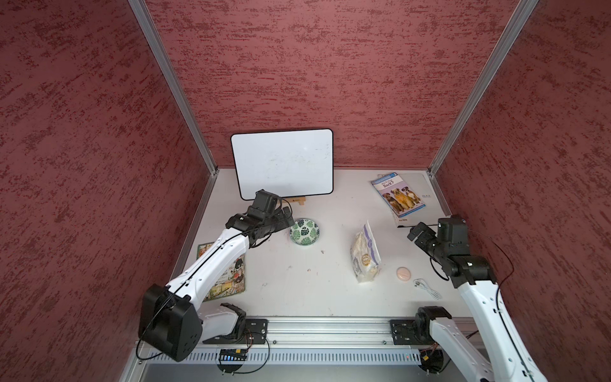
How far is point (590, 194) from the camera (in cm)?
56.2
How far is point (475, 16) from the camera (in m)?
0.749
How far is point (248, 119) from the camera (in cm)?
104.5
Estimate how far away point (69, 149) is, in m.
0.530
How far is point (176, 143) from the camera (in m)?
0.950
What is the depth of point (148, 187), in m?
0.781
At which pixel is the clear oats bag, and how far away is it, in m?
(366, 259), 0.767 m
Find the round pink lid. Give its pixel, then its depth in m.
(403, 273), 0.871 m
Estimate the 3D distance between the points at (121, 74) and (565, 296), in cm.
138.1
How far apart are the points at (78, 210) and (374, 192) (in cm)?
103.2
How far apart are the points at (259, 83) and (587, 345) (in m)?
1.246
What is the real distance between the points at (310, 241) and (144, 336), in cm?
60.5
